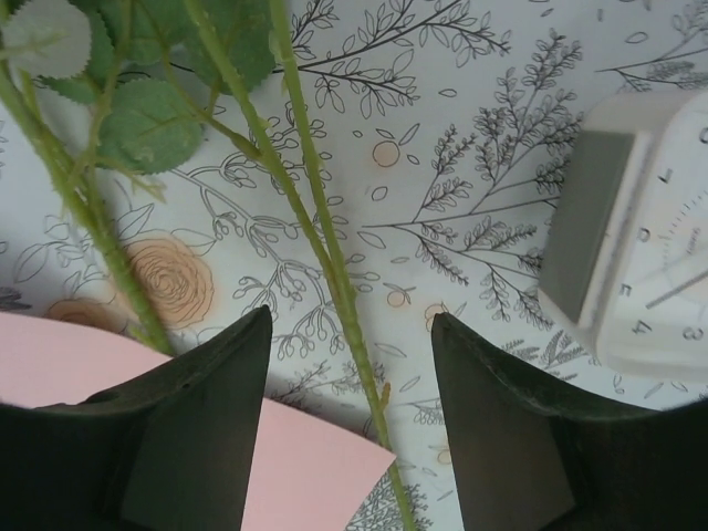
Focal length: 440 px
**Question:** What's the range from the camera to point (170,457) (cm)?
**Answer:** ~6.9cm

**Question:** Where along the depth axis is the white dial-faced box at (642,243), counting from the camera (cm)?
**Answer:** ~13.1cm

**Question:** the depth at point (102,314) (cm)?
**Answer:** ~17.0cm

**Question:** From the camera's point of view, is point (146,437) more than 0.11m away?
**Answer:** no

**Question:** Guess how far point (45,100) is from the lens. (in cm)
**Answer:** ~14.2cm

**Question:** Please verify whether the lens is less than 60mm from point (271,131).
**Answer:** no

